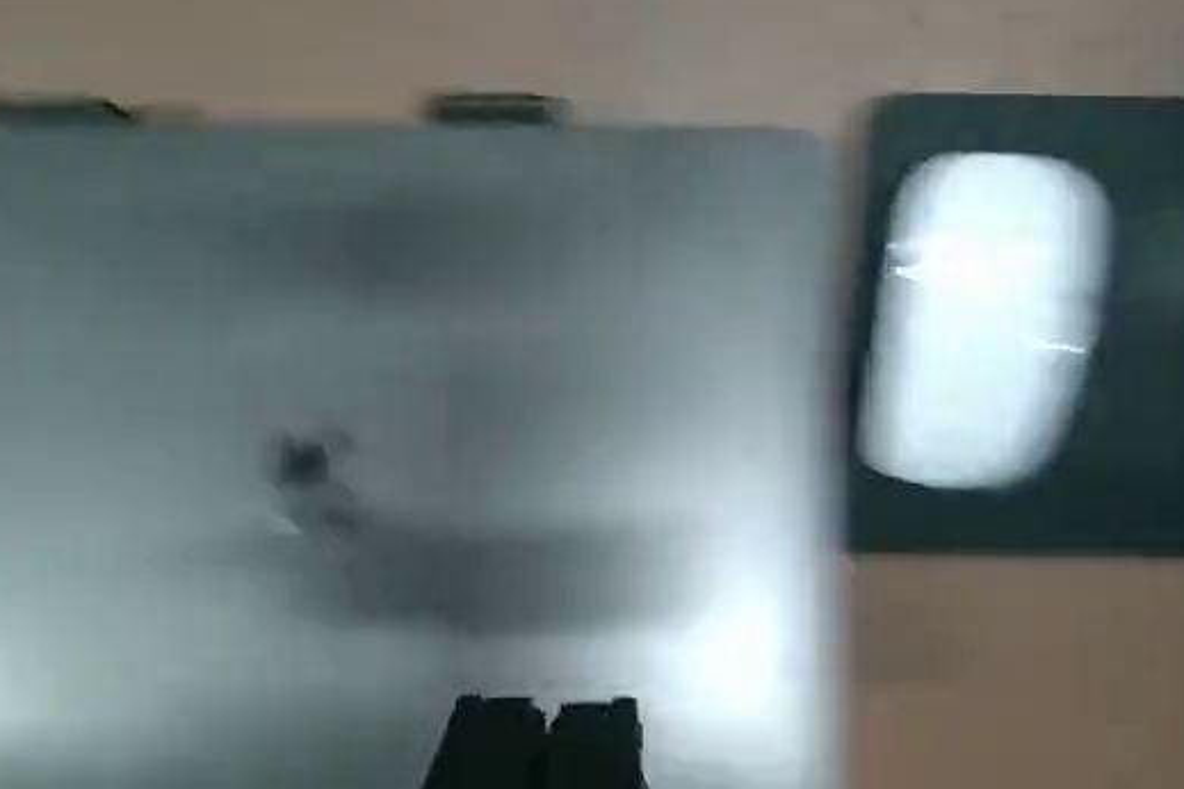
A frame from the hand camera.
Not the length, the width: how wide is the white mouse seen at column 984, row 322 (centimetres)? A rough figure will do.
8 centimetres
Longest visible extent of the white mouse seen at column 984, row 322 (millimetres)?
115 millimetres
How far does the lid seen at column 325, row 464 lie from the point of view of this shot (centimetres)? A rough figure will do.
26 centimetres
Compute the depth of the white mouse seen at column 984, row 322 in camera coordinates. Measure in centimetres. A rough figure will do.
29 centimetres
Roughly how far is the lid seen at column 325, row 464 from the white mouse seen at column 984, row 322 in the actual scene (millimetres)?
218 millimetres
